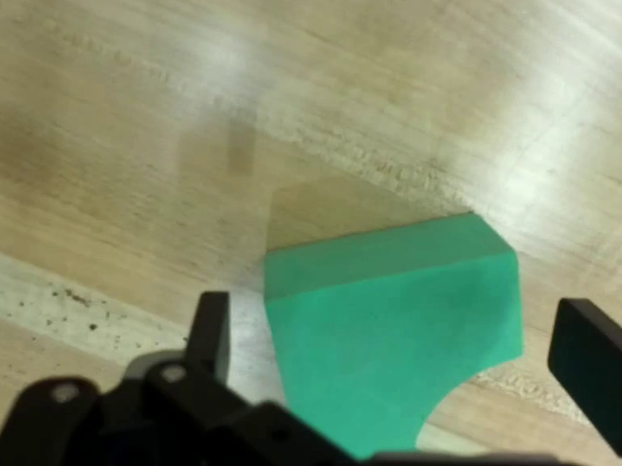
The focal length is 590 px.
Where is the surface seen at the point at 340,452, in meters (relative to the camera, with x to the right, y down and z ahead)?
(0.004, 0.033, 0.087)

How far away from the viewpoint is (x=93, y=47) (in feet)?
0.596

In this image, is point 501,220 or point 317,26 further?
point 501,220

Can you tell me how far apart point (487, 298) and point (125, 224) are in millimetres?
121

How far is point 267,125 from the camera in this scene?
0.193m

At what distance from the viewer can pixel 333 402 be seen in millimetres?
183

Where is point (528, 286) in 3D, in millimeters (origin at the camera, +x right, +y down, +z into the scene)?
(79, 20, 218)

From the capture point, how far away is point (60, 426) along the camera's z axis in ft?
0.306

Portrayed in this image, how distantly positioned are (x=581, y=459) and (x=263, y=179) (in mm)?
178

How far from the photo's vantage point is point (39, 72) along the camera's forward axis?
7.23 inches

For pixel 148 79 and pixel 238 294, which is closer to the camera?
pixel 148 79

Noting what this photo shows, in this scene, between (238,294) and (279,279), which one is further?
(238,294)

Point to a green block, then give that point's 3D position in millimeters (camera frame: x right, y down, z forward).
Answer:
[393,341], at (25, 33, 179)

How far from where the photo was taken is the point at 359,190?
202mm

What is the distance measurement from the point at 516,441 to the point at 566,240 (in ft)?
0.292

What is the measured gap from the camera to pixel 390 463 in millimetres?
94

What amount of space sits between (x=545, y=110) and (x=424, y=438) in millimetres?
135

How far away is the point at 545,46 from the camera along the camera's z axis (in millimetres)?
188
